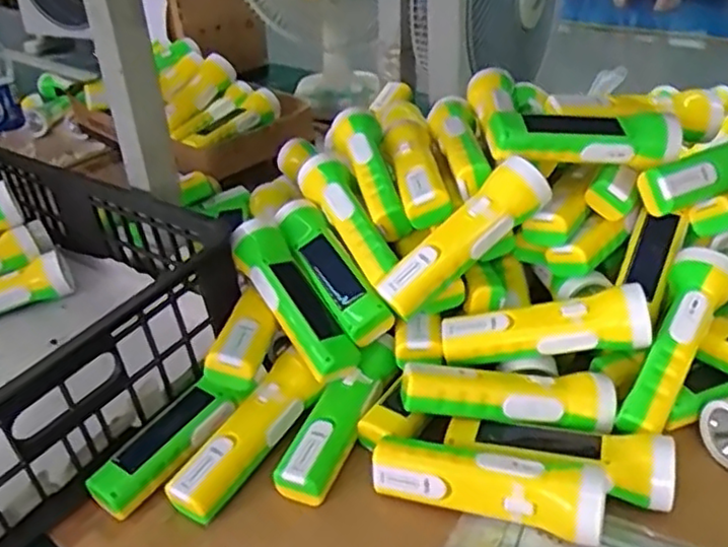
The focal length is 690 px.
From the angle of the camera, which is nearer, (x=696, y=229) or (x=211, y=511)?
(x=211, y=511)

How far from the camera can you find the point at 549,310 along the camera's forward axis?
0.577 metres

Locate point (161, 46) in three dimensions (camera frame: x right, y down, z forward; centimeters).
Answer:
(-34.1, -38.3, 116.2)

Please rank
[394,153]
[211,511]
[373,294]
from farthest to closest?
[394,153], [373,294], [211,511]

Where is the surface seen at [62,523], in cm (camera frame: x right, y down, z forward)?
(-23.8, 19.7, 54.6)

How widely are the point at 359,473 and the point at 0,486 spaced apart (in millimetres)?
269

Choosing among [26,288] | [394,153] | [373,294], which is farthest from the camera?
[26,288]

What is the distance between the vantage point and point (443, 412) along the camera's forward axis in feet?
1.792

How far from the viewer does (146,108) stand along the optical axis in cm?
67.2

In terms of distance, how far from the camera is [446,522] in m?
0.511

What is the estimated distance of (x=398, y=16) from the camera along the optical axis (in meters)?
0.961

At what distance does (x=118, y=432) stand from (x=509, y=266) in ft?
1.260

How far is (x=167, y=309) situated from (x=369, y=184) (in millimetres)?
218

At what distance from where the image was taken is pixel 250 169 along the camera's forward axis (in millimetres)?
1041

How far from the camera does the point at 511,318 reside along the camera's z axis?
1.922 feet

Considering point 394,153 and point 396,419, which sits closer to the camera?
point 396,419

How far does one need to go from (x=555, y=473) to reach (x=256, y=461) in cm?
23.6

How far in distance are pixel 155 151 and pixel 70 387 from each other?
11.20 inches

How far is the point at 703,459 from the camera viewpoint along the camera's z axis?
1.790 feet

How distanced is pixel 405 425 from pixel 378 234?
0.171m

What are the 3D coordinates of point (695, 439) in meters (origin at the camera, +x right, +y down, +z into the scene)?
(0.269, 0.135, 0.562)

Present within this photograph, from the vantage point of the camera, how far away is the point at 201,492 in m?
0.528

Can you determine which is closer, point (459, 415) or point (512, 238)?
point (459, 415)
